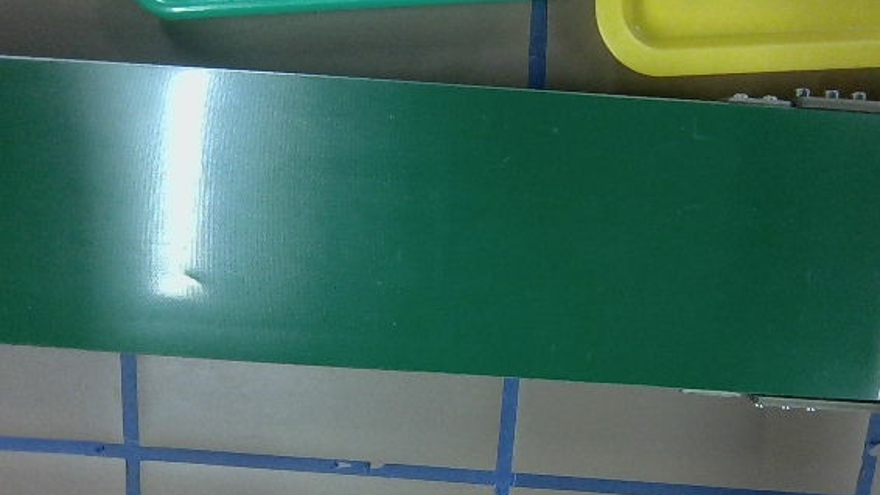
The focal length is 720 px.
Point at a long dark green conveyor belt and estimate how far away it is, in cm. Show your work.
Position in the image: (195, 212)
Opposite edges: (451, 370), (470, 88)
Span in pixels = √((470 − 451)² + (370 − 88)²) = 283 px
True span ≈ 14.6 cm
Distance = focal length × true span ÷ span in pixels = 720 × 14.6 ÷ 283 = 37.1 cm
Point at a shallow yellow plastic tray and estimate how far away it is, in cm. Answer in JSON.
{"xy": [689, 2], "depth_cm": 41.1}
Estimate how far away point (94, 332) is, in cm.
38.6
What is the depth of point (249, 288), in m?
0.382
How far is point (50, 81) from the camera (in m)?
0.362
